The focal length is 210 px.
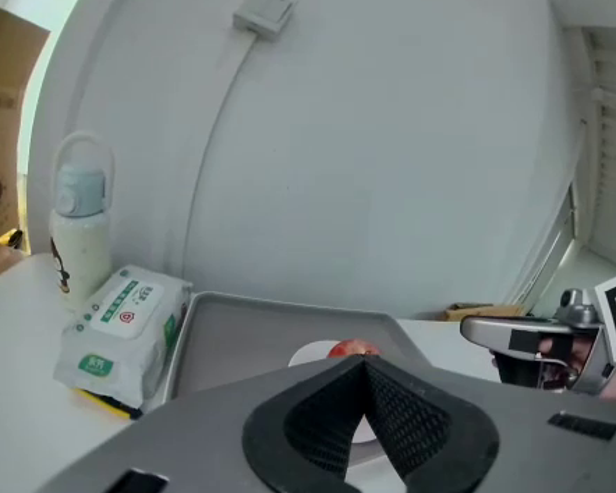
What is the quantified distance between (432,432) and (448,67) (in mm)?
700

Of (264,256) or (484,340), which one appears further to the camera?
(264,256)

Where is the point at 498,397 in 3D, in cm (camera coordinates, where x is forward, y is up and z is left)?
(4.1, -5.0, -5.9)

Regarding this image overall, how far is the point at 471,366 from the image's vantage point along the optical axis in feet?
1.175

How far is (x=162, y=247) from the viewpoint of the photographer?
41.3 centimetres

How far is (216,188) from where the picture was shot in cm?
39.9

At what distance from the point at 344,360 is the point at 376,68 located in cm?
52.6

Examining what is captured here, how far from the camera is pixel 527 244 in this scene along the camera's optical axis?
3.051 feet

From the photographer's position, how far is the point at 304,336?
0.326 meters

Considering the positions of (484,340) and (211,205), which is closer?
(484,340)

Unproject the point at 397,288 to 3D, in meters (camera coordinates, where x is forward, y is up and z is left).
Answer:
(0.663, -0.147, -0.304)

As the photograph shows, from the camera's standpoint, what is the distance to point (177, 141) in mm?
345

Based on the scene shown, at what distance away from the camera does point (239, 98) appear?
1.119 ft

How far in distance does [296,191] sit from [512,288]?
5.799ft

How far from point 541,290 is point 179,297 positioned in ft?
16.323

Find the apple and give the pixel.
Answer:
(354,348)

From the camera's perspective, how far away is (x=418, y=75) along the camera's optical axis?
1.236 ft

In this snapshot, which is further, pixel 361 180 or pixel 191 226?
pixel 361 180
